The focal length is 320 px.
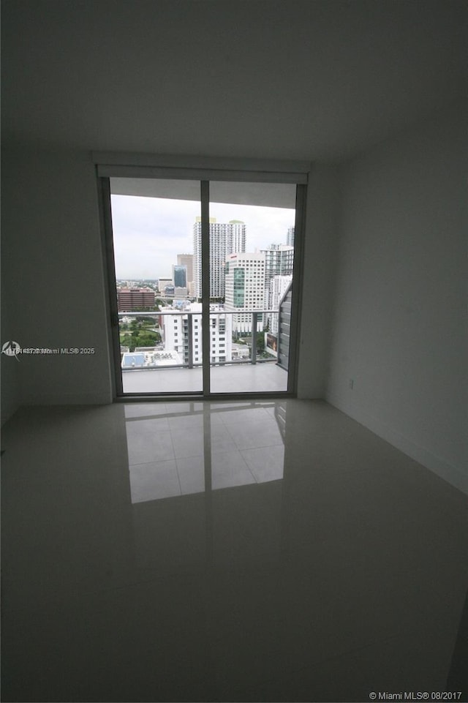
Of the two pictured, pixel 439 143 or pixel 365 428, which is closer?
pixel 439 143

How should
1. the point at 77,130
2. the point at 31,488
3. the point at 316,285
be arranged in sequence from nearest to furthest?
the point at 31,488 < the point at 77,130 < the point at 316,285

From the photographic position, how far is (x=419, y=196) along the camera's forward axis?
2.48 m

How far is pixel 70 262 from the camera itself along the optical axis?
3.42 m

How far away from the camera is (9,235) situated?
10.7ft

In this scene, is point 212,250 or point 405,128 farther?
point 212,250

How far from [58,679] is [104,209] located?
3.65 meters

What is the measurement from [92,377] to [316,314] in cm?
272

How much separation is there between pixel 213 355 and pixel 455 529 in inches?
123

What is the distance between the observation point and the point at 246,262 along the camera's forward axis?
3.87 metres

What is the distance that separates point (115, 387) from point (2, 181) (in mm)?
2367

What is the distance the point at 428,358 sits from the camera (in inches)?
97.3

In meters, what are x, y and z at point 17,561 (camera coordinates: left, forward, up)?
(1.07, 1.60, -1.04)

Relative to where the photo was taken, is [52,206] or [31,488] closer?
[31,488]

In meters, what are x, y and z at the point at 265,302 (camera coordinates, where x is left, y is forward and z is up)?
(-0.42, 4.40, 0.67)

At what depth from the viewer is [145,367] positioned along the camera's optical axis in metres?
5.07

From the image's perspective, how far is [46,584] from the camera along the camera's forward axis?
149 cm

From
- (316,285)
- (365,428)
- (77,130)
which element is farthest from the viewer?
(316,285)

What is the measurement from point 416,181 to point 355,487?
7.70 feet

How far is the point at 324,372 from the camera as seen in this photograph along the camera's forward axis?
4.00m

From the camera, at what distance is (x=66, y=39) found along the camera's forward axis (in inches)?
63.6

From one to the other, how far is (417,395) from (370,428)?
72 centimetres

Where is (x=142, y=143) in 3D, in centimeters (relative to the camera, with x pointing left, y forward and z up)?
(84, 294, 190)
